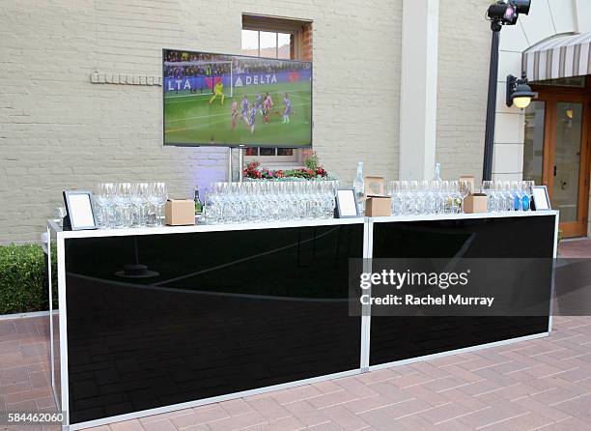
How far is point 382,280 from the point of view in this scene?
3.99m

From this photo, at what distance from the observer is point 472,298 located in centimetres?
437

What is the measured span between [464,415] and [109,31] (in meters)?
5.48

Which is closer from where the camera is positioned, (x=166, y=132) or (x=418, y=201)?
(x=418, y=201)

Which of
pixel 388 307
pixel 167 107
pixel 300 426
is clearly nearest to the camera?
pixel 300 426

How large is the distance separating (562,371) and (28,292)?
440 centimetres

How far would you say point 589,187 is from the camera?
33.6ft

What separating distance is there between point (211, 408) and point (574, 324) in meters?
3.56

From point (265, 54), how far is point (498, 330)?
4898 millimetres

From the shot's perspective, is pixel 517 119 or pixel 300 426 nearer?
pixel 300 426

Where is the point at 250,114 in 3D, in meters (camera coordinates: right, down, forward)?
(-0.55, -1.24, 7.08)

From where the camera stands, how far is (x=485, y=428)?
322 centimetres

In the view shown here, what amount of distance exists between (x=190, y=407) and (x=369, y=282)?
4.63 ft

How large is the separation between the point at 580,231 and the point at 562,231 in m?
0.66

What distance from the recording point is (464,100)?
8.71 metres

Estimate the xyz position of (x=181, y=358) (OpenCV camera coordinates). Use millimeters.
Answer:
(-657, 818, 3311)

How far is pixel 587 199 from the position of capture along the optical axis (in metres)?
10.3

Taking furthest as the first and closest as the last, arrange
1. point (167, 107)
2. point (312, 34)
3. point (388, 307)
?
point (312, 34), point (167, 107), point (388, 307)

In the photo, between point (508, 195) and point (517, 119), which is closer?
point (508, 195)

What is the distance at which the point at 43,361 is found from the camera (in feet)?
13.4

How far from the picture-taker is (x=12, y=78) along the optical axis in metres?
6.12

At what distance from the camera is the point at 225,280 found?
3.41m

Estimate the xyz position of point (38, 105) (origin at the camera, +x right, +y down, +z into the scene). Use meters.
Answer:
(-2.79, -1.19, 6.26)
